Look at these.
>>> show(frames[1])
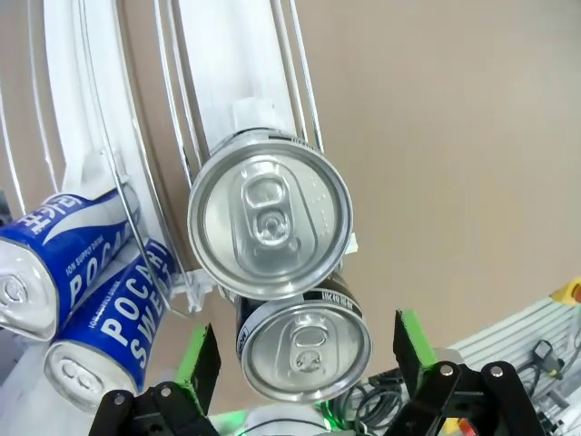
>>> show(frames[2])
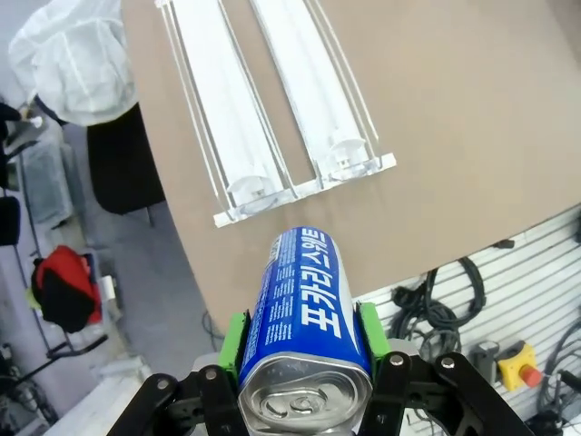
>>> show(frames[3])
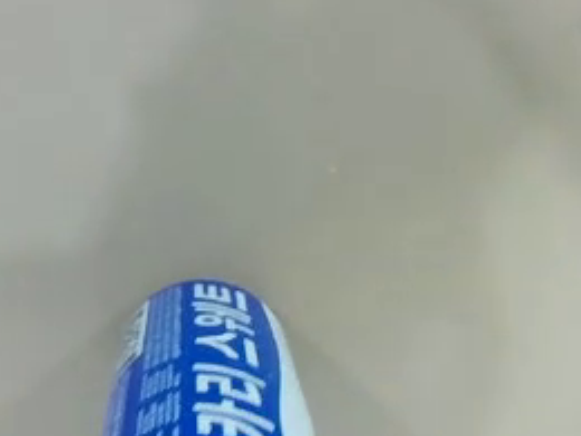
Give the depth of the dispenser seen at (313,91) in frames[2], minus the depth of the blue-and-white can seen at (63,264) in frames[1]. 0.284 m
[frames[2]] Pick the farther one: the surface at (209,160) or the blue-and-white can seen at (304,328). the surface at (209,160)
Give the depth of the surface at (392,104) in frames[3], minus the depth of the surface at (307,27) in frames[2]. -0.155 m
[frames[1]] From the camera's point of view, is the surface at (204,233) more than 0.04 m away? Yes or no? yes
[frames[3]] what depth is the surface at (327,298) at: 0.247 m
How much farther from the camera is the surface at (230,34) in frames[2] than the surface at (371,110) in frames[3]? 0.166 m
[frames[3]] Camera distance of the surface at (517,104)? 0.240 m
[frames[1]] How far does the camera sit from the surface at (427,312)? 0.313 m
